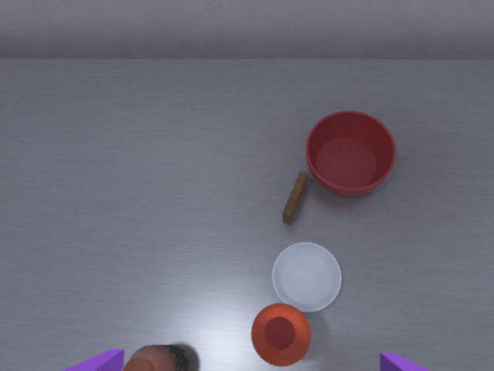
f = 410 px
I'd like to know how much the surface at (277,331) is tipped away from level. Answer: 0°
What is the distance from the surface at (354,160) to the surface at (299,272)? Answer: 19 cm
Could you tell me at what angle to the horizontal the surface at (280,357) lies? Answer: 61°
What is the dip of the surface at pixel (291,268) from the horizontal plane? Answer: 0°
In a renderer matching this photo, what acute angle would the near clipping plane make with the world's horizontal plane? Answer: 22°
